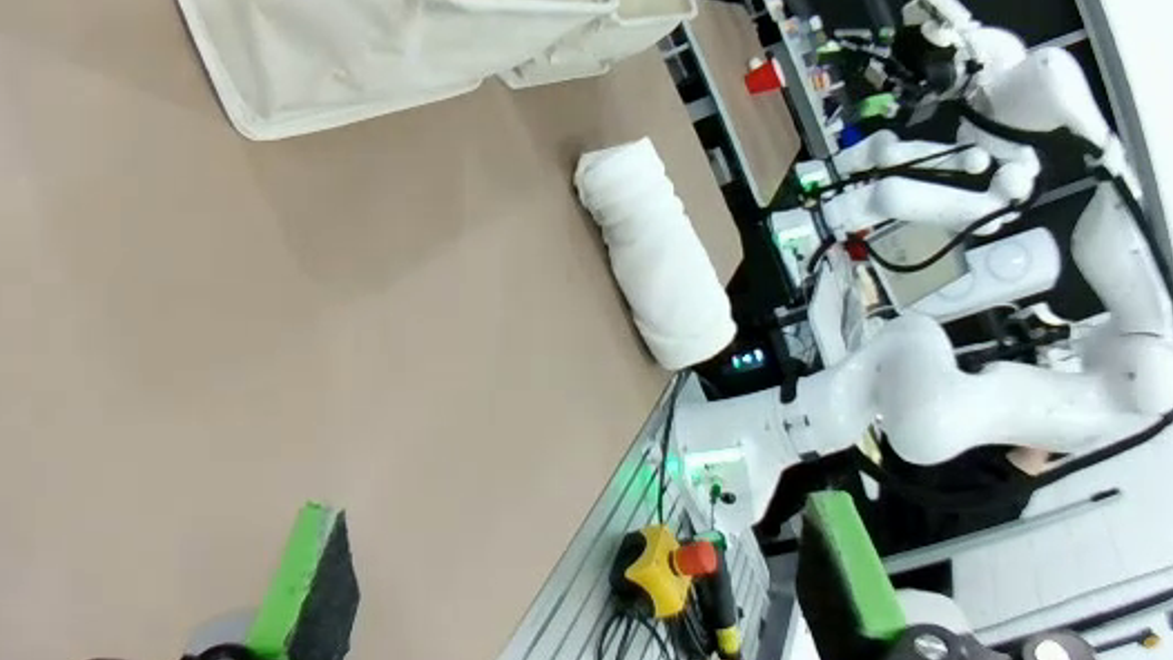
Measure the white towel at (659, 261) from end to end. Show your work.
Actual size ≈ 20.6 cm
Endpoints: (606, 149), (704, 357)
Size in the image = √((704 − 606)² + (357 − 149)²) = 230 px
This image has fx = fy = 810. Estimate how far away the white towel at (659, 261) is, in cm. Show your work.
Depth = focal length × actual size / size in the image = 810 × 20.6 / 230 = 72.5 cm
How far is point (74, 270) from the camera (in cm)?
28.0
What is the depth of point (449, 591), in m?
0.411
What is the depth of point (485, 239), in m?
0.563
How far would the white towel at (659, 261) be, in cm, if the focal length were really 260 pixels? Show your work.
Depth = focal length × actual size / size in the image = 260 × 20.6 / 230 = 23.3 cm
